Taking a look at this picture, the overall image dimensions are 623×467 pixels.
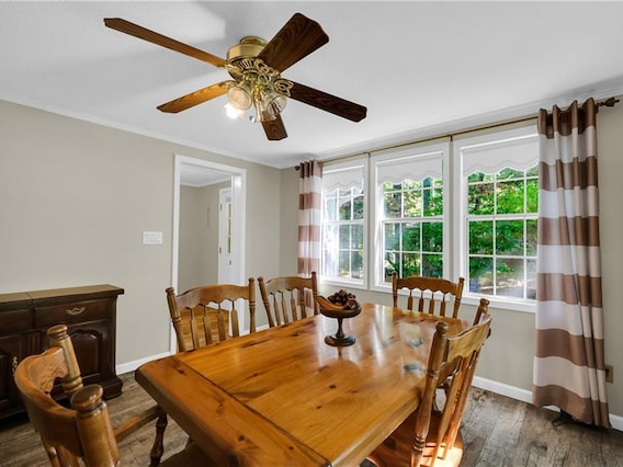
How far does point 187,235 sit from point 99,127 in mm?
3413

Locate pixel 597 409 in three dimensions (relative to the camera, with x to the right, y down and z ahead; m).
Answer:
(1.92, 1.18, 1.98)

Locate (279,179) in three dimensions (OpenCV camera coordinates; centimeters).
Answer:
(-47, -80, 449)

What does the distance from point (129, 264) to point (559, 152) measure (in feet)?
12.6

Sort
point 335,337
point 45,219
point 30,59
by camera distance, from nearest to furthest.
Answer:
point 335,337, point 30,59, point 45,219

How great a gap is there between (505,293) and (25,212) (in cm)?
405

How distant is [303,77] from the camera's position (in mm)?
2052

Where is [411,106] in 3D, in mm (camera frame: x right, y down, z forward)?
(835, -1048, 2487)

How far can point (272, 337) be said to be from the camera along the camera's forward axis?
1559mm

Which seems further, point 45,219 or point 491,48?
point 45,219

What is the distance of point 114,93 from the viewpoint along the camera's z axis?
7.70 feet

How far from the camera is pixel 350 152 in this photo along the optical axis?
369 centimetres

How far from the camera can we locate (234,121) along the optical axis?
2.83m

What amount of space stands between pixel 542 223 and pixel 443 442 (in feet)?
6.12

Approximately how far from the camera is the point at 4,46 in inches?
71.3

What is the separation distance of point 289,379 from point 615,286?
2.42 metres

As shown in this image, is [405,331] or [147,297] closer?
[405,331]

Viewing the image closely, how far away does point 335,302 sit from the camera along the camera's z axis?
1481mm

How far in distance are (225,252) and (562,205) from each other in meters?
4.71

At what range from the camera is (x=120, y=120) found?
9.44ft

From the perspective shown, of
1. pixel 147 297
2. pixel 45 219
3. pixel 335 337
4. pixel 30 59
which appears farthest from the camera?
pixel 147 297

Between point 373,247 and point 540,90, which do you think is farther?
point 373,247

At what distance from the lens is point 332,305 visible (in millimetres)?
1427
